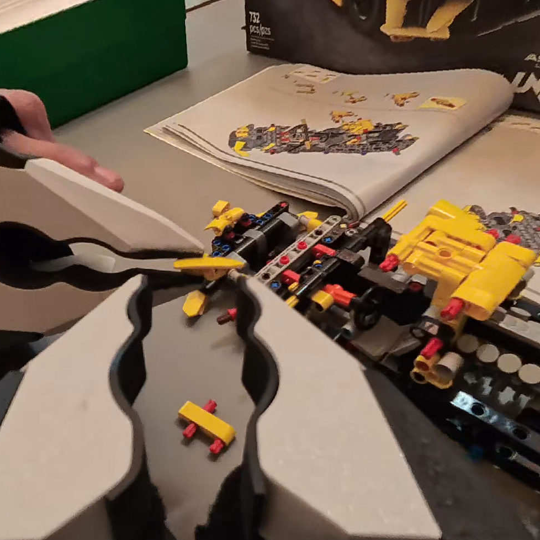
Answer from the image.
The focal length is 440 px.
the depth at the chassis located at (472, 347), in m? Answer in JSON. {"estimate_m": 0.200}
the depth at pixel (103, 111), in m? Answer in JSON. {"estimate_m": 0.520}
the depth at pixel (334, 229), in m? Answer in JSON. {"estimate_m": 0.283}
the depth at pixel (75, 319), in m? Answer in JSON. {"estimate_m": 0.154}
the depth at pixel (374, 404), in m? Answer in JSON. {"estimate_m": 0.087}
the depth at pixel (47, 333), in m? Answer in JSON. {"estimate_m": 0.155}
